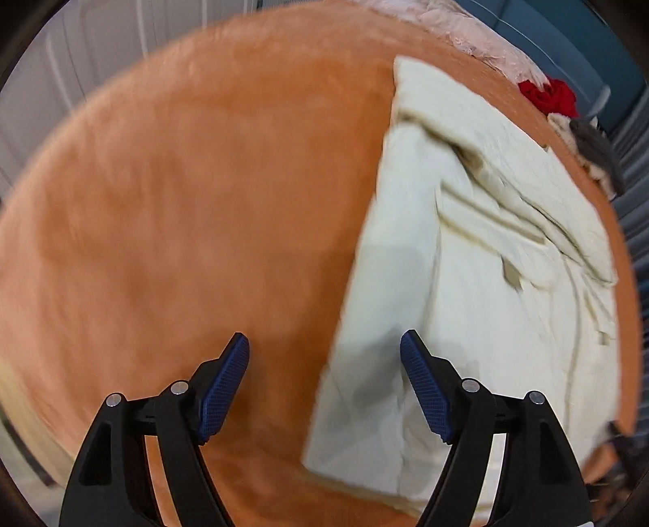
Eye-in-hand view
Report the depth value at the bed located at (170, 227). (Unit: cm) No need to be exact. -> It's about 13 centimetres away.
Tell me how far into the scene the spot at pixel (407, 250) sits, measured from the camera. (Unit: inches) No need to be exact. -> It's about 5 inches away.
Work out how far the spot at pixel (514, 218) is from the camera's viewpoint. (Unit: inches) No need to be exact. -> Maybe 7 inches.
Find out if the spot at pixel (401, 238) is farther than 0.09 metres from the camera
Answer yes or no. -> yes
